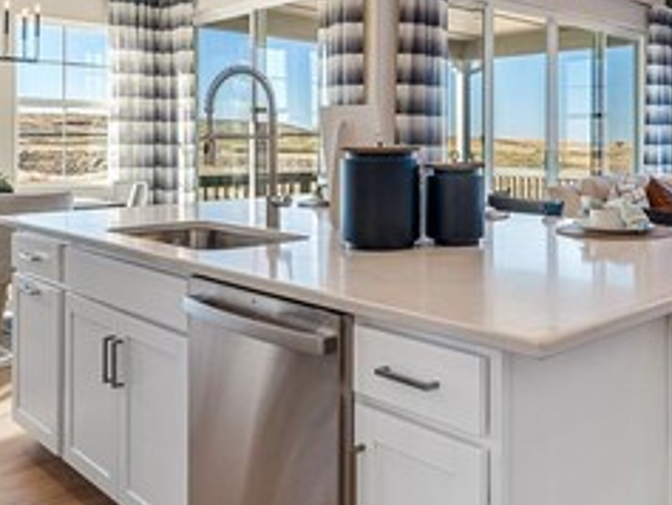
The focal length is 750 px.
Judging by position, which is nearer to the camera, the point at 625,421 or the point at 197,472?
the point at 625,421

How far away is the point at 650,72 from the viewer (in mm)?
7297

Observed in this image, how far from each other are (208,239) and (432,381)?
1.54 meters

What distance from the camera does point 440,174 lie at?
2.20 meters

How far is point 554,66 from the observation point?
253 inches

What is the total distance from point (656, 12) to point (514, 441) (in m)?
7.24

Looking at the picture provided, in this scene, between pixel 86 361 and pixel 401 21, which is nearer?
pixel 86 361

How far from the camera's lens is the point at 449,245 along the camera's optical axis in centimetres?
218

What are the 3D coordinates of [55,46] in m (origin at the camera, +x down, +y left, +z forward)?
(-1.88, 2.44, 6.98)

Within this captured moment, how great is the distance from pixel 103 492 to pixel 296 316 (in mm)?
1373

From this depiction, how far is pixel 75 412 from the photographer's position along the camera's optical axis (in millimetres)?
2772

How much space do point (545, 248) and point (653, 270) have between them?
0.40 metres

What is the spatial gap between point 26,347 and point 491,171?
443 cm

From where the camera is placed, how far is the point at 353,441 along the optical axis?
161cm

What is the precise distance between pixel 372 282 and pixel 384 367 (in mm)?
238

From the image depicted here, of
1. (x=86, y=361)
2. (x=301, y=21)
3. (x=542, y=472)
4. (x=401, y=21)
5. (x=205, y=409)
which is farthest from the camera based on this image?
(x=301, y=21)

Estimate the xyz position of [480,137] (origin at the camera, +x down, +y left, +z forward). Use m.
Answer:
(-0.99, -1.26, 6.25)

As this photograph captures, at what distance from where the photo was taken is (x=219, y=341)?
6.29ft

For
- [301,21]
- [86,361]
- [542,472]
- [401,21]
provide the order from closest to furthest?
[542,472] < [86,361] < [401,21] < [301,21]

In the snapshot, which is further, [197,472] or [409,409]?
[197,472]

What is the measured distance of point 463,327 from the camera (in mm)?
1280

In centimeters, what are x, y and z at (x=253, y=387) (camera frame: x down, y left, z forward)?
(29, 17, 182)

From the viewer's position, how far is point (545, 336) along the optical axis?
1.20 metres
